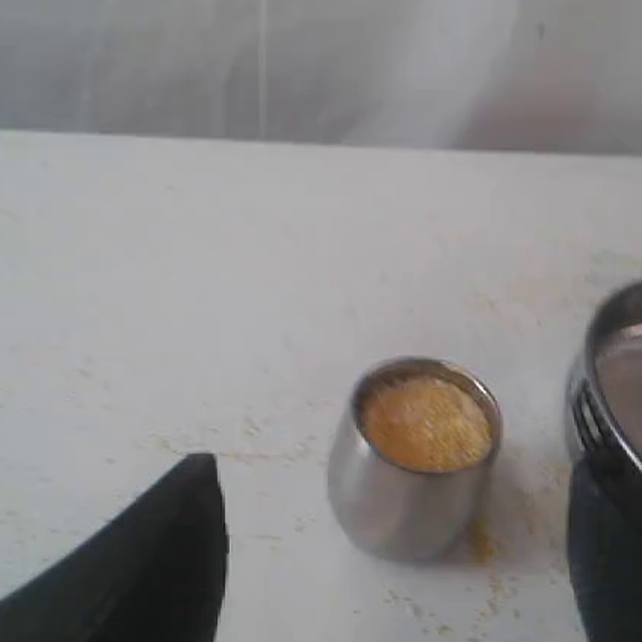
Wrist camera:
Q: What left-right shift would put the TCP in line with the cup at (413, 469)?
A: Right by 0.8 cm.
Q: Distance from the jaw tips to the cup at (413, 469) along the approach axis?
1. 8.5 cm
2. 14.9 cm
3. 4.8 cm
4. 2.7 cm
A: 2
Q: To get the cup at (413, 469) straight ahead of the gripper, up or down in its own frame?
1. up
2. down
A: 2
